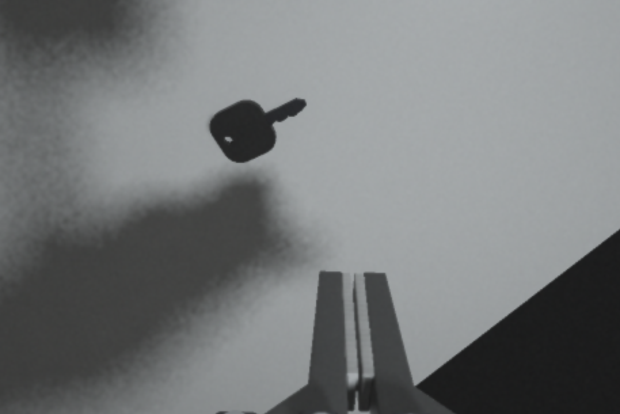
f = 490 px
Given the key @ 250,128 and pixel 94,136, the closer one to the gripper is the key @ 250,128.
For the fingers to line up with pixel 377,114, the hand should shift 17mm right.
